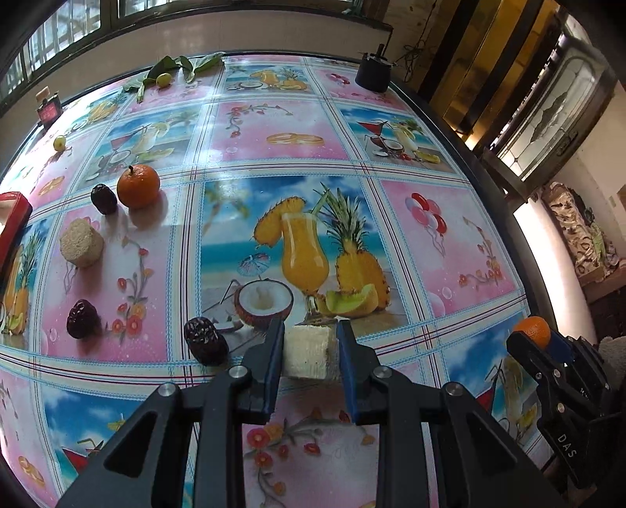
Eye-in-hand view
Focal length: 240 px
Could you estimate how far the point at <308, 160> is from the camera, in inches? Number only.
7.4
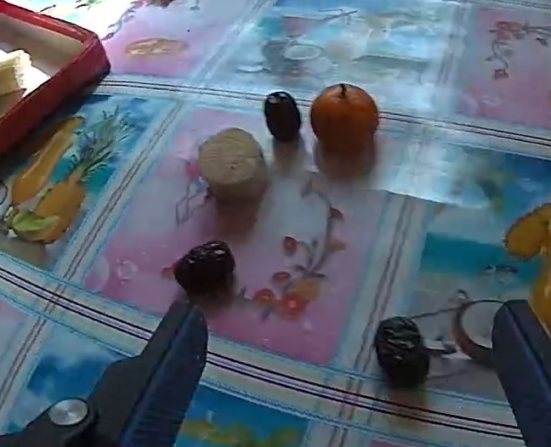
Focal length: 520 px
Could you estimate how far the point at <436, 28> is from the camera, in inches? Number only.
12.1
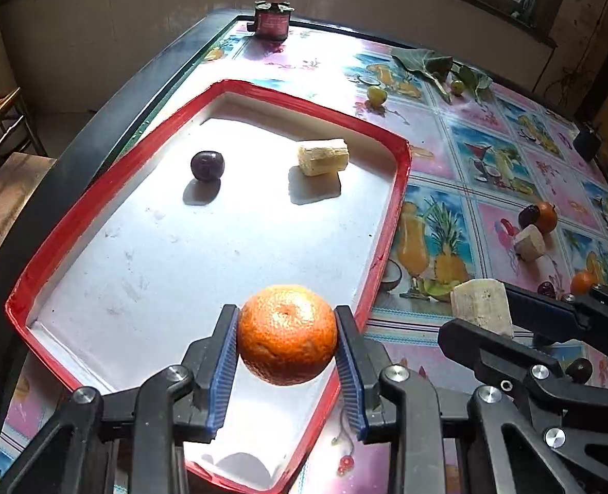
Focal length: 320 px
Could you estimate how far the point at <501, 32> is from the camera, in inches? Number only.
34.8
